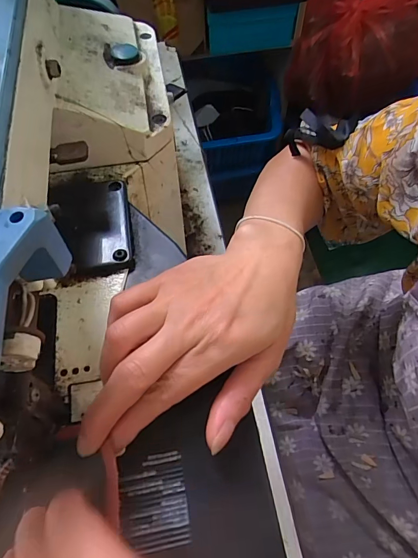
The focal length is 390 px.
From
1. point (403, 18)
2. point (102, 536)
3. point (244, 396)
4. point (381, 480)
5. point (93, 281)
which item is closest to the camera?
point (102, 536)

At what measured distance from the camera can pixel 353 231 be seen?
427 millimetres

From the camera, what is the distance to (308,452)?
1.739 ft

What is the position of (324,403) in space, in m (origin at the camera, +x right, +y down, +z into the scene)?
(0.149, 0.160, 0.504)

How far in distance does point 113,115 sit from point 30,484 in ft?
0.802

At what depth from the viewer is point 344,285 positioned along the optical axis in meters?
0.590

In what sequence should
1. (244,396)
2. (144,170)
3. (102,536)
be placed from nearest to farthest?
(102,536) → (244,396) → (144,170)

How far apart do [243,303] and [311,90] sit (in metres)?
0.971

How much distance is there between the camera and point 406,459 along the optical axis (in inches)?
17.93

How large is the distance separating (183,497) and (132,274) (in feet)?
0.441

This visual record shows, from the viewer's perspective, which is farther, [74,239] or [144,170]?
[144,170]

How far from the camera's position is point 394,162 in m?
0.286

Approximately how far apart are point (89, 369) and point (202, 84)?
1273 millimetres

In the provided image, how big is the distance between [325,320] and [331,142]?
0.283m

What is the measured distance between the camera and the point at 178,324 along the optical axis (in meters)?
0.202

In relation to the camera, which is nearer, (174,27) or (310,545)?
(310,545)

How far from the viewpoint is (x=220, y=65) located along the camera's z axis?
50.26 inches

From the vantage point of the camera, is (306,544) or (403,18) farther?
(403,18)

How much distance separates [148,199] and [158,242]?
0.267 ft

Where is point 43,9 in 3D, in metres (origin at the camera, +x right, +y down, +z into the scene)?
(-0.126, -0.205, 0.283)

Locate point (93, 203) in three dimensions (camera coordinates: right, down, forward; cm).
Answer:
(-8.6, -5.7, 28.7)

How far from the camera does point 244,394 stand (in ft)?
0.685

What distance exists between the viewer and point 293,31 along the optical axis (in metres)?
0.944
